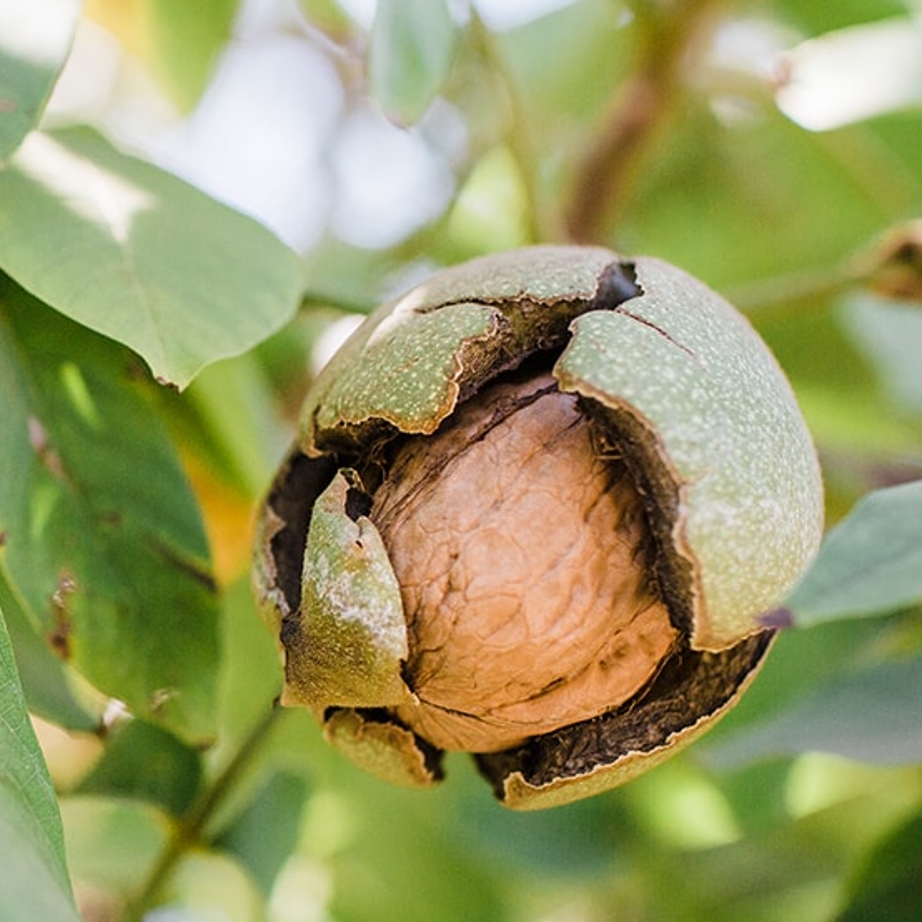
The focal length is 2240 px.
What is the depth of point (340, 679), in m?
0.20
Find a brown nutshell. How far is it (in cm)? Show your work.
Position in the image: (520, 571)
Endpoints: (506, 385), (530, 734)
Size in the image = √((530 − 506)² + (734 − 385)²) = 350 px
Real size ≈ 3.2 cm
Distance from the camera = focal length × real size ÷ size in the image = 2240 × 3.2 ÷ 350 = 20.5 cm
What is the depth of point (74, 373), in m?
0.24
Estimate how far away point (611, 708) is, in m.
0.21
